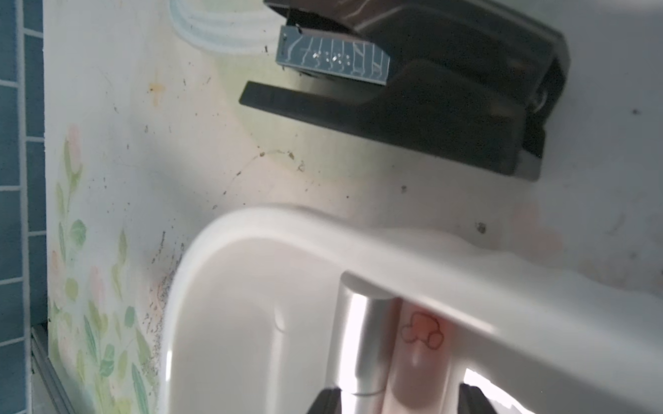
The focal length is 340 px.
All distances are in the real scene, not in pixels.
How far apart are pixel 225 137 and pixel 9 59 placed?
1.487ft

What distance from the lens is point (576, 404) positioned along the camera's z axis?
8.3cm

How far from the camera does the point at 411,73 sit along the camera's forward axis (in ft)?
0.28

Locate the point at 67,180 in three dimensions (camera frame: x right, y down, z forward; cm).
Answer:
(-27.1, -2.7, 41.0)

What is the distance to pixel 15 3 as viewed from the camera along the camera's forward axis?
472 mm

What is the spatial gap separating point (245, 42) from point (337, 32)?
0.09 m

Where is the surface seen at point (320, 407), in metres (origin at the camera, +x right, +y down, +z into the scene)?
(-0.002, 0.047, 0.086)

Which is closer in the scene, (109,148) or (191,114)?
(191,114)

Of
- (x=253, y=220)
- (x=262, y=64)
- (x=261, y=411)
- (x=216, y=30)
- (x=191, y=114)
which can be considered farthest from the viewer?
(x=191, y=114)

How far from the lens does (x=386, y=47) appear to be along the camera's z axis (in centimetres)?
9.1

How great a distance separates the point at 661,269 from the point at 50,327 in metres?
0.64

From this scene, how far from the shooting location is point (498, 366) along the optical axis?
9.7 cm

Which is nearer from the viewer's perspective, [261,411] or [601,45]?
[601,45]

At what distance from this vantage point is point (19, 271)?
0.56 meters

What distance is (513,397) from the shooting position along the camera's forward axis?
0.310 ft

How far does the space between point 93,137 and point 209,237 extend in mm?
334

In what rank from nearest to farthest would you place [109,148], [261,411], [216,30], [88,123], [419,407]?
1. [419,407]
2. [261,411]
3. [216,30]
4. [109,148]
5. [88,123]

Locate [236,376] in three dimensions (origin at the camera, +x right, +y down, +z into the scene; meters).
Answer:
(-0.027, 0.048, 0.108)

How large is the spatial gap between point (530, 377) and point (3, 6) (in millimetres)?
630

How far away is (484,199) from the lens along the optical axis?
0.325 ft

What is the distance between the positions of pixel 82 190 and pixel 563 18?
1.391 ft

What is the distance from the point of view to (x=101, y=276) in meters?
0.36
